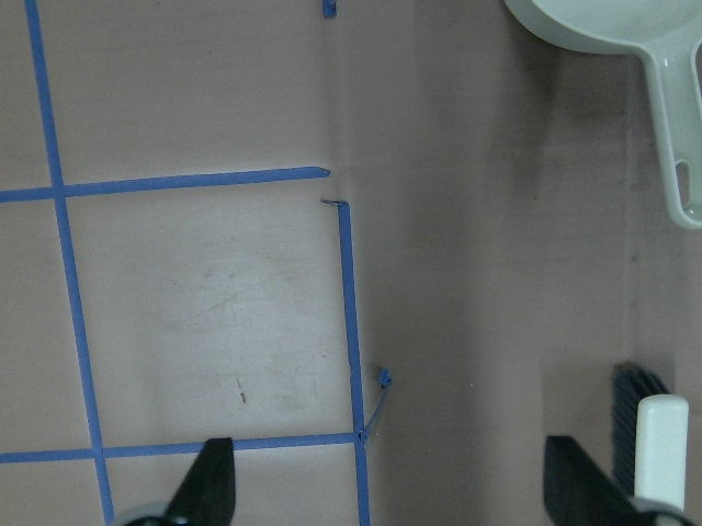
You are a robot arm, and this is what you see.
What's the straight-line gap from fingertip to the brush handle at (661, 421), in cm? 33.2 centimetres.
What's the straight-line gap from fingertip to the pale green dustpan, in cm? 41.7 centimetres.
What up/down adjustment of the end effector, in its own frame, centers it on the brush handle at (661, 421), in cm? 9.0 centimetres down.
